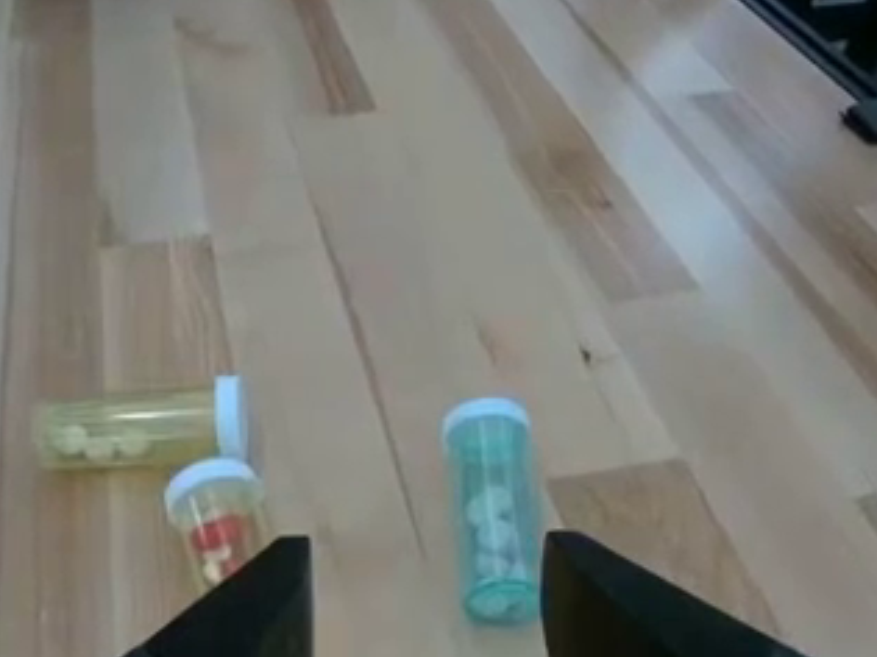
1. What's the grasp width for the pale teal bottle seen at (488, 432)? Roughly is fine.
24 mm
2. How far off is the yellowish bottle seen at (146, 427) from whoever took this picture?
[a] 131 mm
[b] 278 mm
b
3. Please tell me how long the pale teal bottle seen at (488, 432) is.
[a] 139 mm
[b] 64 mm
b
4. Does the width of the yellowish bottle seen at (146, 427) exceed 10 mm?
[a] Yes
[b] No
a
